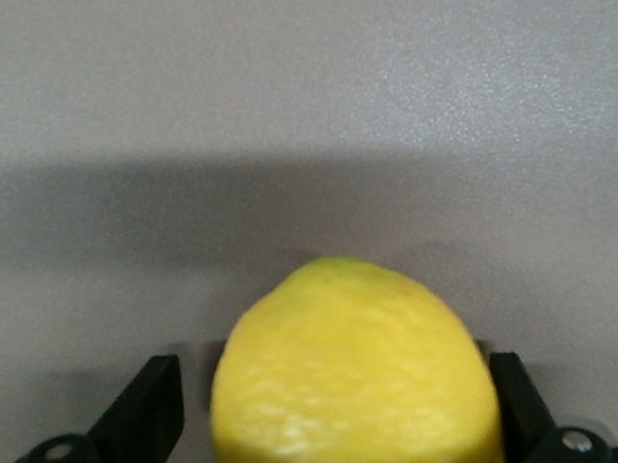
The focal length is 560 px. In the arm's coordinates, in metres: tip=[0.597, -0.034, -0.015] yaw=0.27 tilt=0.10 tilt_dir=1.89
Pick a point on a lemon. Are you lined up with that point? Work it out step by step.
Lemon: at (357, 384)
Going straight down, the gripper lands at: (336, 365)
Error right in the image ≈ 0.009 m
Error up in the image ≈ 0.017 m, after correcting for the viewing angle (in raw pixels, the point is below the landing spot)
Image right, in the arm's axes = (cos(yaw), sin(yaw)) = (cos(0.27), sin(0.27)) = (0.964, 0.267)
Image up, in the arm's axes = (-sin(yaw), cos(yaw)) = (-0.267, 0.964)
Move = error right × image right + error up × image up = 0.009 × (0.964, 0.267) + 0.017 × (-0.267, 0.964) = (0.004, 0.019) m
New position = tip + move = (0.597, -0.034) + (0.004, 0.019) = (0.601, -0.015) m
Length of the move = √(0.004² + 0.019²) = 0.019 m
Lined up (within 0.02 m)? 0.019 < 0.02, so yes
